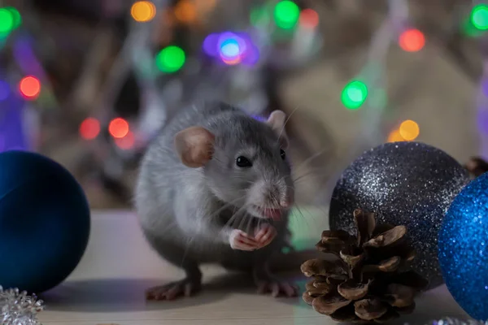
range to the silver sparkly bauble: 0.428 m
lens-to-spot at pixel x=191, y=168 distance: 0.452 m
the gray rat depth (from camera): 0.440 m
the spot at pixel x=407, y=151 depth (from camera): 0.445 m
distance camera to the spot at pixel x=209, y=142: 0.441 m
